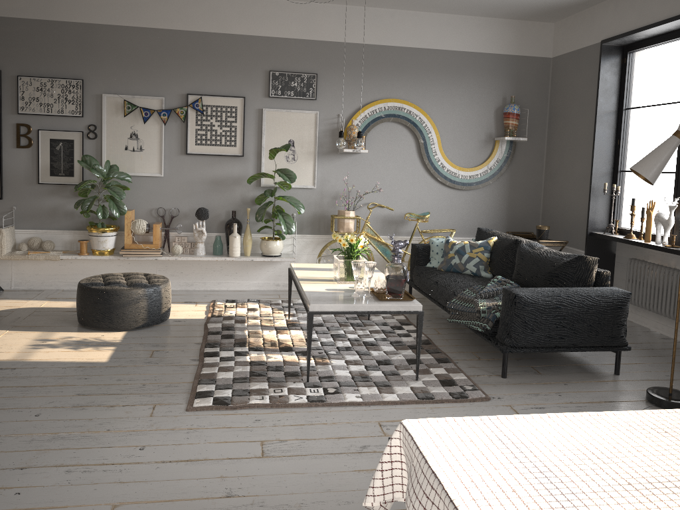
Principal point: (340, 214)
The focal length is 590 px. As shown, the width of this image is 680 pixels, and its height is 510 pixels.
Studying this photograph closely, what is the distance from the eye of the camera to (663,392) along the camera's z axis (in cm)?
356

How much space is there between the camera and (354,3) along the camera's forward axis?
6.02 metres

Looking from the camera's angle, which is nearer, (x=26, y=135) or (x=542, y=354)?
(x=542, y=354)

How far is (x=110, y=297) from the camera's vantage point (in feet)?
14.7

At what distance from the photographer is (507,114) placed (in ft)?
20.8

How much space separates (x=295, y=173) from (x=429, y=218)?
63.6 inches

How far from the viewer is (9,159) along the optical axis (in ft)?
18.7

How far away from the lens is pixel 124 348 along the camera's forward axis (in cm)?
415

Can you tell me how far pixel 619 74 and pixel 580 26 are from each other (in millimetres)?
726

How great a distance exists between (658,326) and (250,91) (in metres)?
4.43

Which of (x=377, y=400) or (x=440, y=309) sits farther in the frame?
(x=440, y=309)

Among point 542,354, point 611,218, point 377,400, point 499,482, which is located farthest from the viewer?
point 611,218

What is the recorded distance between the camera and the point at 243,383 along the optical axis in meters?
3.52

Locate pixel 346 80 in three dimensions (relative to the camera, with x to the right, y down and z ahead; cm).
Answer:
(7, -141, 617)

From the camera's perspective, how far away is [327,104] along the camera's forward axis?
6.16m

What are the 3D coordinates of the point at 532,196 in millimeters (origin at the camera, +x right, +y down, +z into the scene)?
(2180, -203, 6640)

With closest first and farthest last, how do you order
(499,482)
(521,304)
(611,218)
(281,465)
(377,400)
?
(499,482) < (281,465) < (377,400) < (521,304) < (611,218)

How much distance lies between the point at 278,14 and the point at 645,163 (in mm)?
3918

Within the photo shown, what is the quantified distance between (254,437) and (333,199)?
361cm

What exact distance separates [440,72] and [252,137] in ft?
7.02

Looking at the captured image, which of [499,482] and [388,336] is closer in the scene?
[499,482]

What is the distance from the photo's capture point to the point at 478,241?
539 centimetres

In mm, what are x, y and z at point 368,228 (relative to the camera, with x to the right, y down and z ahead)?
(296, 146, 6155)
